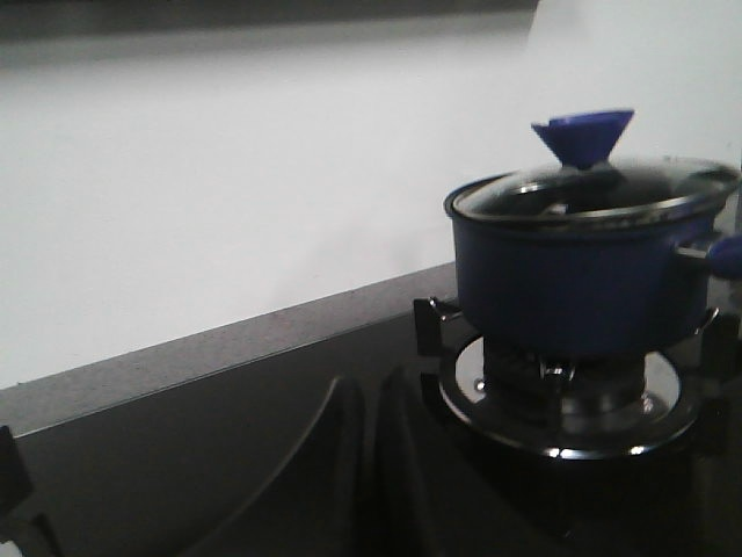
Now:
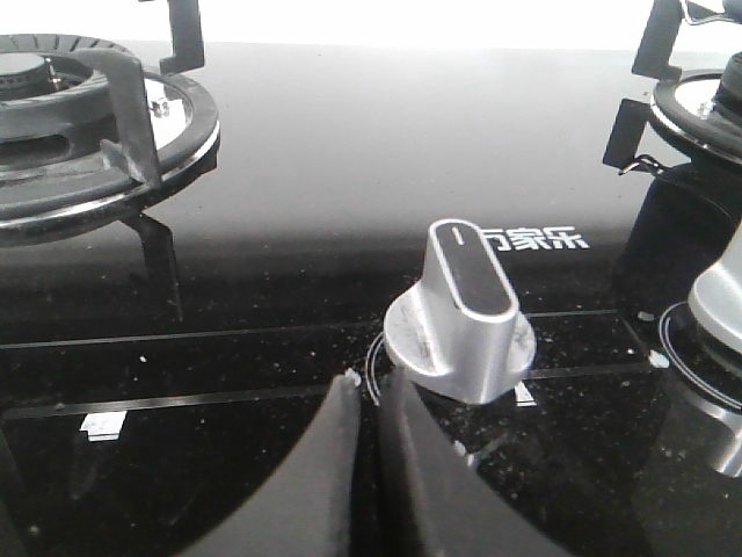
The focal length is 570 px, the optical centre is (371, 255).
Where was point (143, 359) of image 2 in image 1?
out of view
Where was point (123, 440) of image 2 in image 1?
out of view
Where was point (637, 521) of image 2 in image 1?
out of view
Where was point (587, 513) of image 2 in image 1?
out of view
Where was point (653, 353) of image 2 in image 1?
out of view
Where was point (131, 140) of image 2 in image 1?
out of view
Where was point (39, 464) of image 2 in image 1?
out of view
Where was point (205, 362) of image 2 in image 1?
out of view
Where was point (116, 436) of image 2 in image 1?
out of view
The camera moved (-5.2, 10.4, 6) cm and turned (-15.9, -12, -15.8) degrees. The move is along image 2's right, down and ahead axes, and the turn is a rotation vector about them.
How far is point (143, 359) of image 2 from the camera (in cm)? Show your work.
Same point in image 1: out of view, so can't triangulate
Depth ≈ 18.4 cm
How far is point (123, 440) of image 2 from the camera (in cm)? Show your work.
Same point in image 1: out of view, so can't triangulate
Depth ≈ 15.5 cm
